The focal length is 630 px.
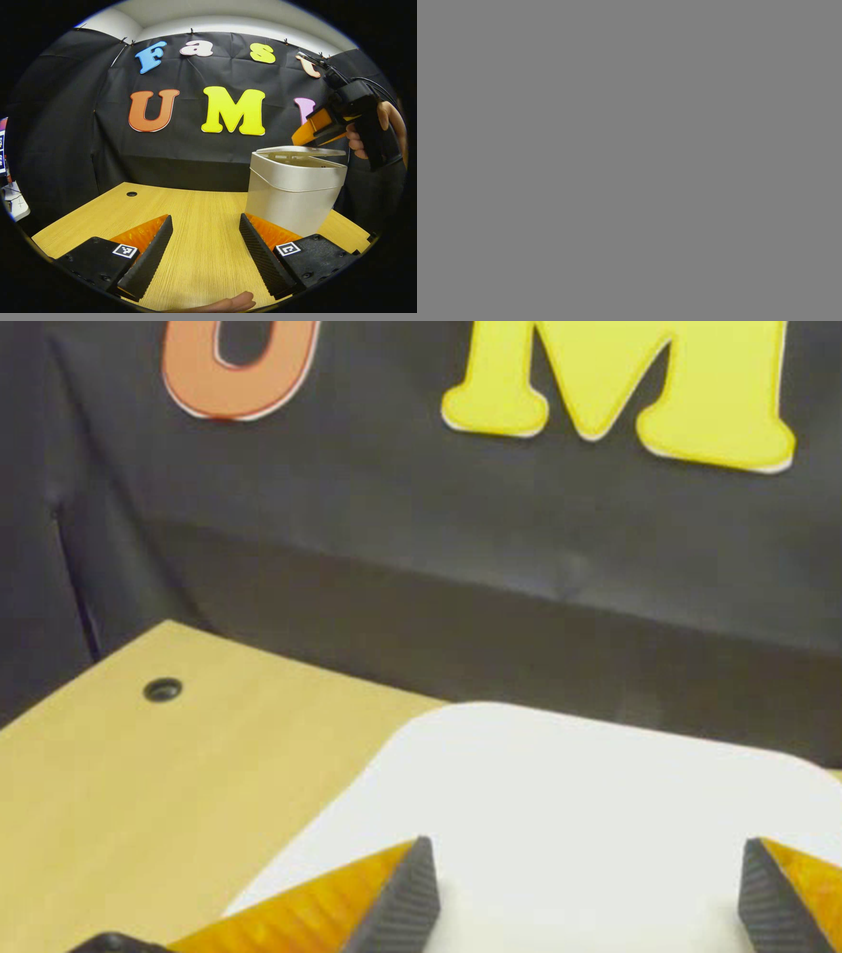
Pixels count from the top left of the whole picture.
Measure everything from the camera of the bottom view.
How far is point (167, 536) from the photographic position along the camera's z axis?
88.7 cm

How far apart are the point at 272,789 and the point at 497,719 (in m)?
0.425

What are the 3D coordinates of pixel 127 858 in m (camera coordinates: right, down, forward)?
(-0.313, 0.247, 0.525)

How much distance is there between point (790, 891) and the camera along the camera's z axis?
0.109m

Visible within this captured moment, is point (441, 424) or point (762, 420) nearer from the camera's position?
point (762, 420)

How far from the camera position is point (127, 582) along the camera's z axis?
998mm

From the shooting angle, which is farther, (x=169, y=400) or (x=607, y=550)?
(x=169, y=400)

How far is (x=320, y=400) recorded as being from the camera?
66.0 centimetres

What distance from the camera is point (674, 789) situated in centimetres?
22.4

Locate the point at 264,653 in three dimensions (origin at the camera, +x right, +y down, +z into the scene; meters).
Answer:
(-0.231, 0.029, 0.880)

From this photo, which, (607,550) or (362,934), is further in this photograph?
(607,550)

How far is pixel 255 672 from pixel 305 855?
66.3 cm

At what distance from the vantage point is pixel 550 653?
674 millimetres

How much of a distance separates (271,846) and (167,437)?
62.8 centimetres

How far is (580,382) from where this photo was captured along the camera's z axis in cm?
52.1

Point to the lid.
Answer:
(577, 859)

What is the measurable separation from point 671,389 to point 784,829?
0.458 m

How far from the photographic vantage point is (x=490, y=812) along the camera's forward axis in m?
0.217
